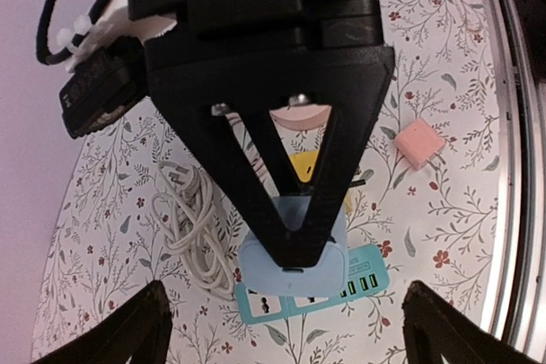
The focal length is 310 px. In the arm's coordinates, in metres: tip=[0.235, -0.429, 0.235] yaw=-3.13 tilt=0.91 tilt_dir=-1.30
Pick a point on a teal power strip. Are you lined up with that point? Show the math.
Teal power strip: pixel (368, 280)
Where the gripper would land if lowered straight down: (301, 299)
Offset right in the picture: about 0.016 m
Offset up in the picture: about 0.003 m
Picture right, in the arm's axes = (cos(yaw), sin(yaw)) = (cos(-3.13), sin(-3.13)) = (-1.000, -0.012)
Picture up, in the arm's axes = (-sin(yaw), cos(yaw)) = (0.012, -1.000)
Move = offset right * picture right + offset up * picture up = 0.016 * (-1.000, -0.012) + 0.003 * (0.012, -1.000) = (-0.016, -0.003) m
Goal = tip + move = (0.235, -0.429) + (-0.016, -0.003) = (0.219, -0.432) m
Distance to move = sqrt((-0.016)^2 + (-0.003)^2) = 0.016 m
Lined up (within 0.02 m)? 0.016 < 0.02, so yes
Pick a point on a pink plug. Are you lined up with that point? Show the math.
Pink plug: pixel (418, 141)
Where the gripper would land if lowered straight down: (301, 299)
Offset right in the picture: about 0.080 m
Offset up in the picture: about 0.140 m
Picture right, in the arm's axes = (cos(yaw), sin(yaw)) = (cos(-3.13), sin(-3.13)) = (-1.000, -0.012)
Picture up, in the arm's axes = (-sin(yaw), cos(yaw)) = (0.012, -1.000)
Move = offset right * picture right + offset up * picture up = 0.080 * (-1.000, -0.012) + 0.140 * (0.012, -1.000) = (-0.078, -0.141) m
Goal = tip + move = (0.235, -0.429) + (-0.078, -0.141) = (0.157, -0.570) m
Distance to move = sqrt((-0.078)^2 + (-0.141)^2) = 0.161 m
Lined up (within 0.02 m)? 0.161 >= 0.02, so no
